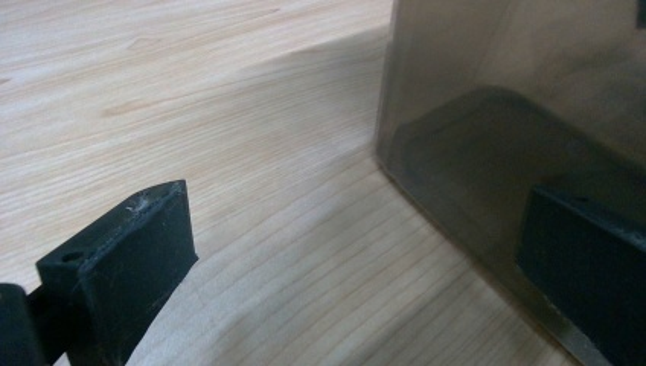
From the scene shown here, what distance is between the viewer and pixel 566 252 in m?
0.074

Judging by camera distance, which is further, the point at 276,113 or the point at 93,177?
the point at 276,113

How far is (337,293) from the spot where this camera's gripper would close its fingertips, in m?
0.037

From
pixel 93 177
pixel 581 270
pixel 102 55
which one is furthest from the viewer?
pixel 102 55

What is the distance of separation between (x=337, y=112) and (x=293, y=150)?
3.9cm

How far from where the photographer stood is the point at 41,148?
0.514ft

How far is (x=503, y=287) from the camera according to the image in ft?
0.436

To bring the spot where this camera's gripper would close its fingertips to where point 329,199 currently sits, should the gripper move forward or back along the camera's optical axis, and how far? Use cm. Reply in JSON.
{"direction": "forward", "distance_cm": 3.9}

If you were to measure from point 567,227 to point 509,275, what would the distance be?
67mm

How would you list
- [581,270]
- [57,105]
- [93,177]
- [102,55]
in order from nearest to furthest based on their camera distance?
[581,270] < [93,177] < [57,105] < [102,55]

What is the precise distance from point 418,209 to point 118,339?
0.406ft

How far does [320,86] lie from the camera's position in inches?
7.97

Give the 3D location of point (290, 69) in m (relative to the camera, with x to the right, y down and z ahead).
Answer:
(-0.021, -0.073, 0.211)

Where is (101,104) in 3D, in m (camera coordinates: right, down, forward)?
(-0.120, -0.043, 0.178)

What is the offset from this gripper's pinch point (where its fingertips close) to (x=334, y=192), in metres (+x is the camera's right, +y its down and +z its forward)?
(-0.004, -0.003, 0.041)

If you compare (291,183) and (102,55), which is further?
(102,55)

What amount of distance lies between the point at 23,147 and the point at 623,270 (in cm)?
22.3

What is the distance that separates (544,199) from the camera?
0.257 ft

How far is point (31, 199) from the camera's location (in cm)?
14.0

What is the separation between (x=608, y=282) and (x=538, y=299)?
0.068 m

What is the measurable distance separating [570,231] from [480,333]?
2.61 inches

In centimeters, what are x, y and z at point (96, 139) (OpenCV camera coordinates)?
(-11.2, -2.2, 16.3)

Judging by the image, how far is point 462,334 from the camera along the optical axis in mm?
121

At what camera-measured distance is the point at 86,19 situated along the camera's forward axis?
0.746ft

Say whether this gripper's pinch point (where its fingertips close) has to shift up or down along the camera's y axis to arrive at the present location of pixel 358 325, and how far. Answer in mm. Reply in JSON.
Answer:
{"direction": "down", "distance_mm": 44}

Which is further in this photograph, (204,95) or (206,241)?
(204,95)

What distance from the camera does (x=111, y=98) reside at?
0.181 m
